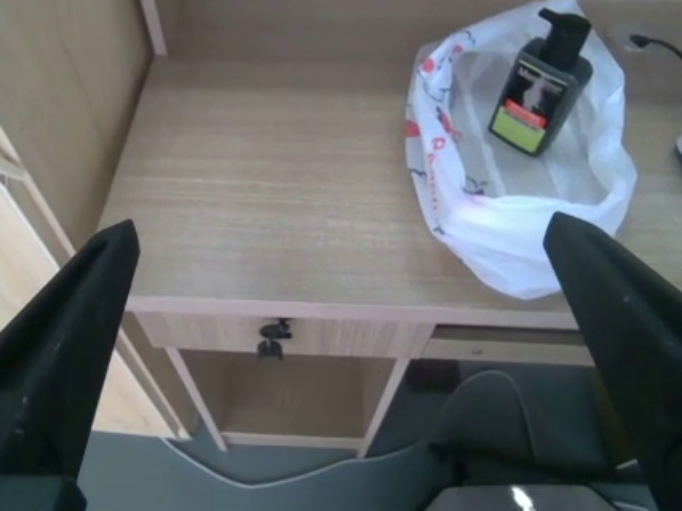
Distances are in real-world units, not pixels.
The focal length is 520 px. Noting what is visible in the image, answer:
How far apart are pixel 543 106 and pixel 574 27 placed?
72 mm

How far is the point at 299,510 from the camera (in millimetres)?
1006

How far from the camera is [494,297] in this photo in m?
0.465

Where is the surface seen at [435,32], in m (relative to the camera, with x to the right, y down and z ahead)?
(0.115, -0.278, 0.680)

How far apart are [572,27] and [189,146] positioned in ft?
1.200

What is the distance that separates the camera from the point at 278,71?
2.016 feet

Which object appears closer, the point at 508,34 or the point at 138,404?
the point at 508,34

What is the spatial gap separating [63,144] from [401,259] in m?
0.315

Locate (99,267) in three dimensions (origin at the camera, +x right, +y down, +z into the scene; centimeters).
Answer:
(-4.9, 0.3, 10.4)

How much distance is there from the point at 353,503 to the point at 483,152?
75.1 cm

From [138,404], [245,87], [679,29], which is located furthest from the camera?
[138,404]

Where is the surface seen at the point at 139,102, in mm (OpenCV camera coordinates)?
(-222, -167, 567)

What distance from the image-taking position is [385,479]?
1.052 m

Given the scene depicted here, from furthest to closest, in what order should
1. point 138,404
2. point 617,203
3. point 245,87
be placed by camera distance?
point 138,404
point 245,87
point 617,203

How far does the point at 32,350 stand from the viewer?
0.087 m

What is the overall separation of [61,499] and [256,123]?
1.738 feet

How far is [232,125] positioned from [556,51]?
31.4cm

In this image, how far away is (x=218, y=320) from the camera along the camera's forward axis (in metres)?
0.498

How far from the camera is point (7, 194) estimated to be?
0.391m

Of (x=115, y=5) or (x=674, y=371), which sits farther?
(x=115, y=5)

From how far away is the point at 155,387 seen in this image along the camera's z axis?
79.0 cm

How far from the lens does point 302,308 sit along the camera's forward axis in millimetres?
454

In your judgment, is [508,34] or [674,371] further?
[508,34]
